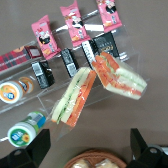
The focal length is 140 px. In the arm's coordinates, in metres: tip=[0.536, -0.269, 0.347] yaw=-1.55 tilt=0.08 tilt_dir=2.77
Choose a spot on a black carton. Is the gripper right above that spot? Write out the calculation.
Black carton: pixel (106, 43)
Where the gripper would land: (101, 77)
Gap right in the picture ≈ 0.020 m
Gap up in the picture ≈ 0.110 m
Picture right, in the arm's axes = (cos(yaw), sin(yaw)) = (cos(-1.55), sin(-1.55)) = (0.021, -1.000)
Picture up, in the arm's axes = (-sin(yaw), cos(yaw)) = (1.000, 0.021)
Move = gap right * picture right + gap up * picture up = 0.020 * (0.021, -1.000) + 0.110 * (1.000, 0.021) = (0.110, -0.018) m
Goal = tip + move = (0.536, -0.269) + (0.110, -0.018) = (0.646, -0.287) m
Distance to move = sqrt(0.110^2 + (-0.018)^2) = 0.111 m
Lined up (within 0.02 m)? 0.111 >= 0.02, so no
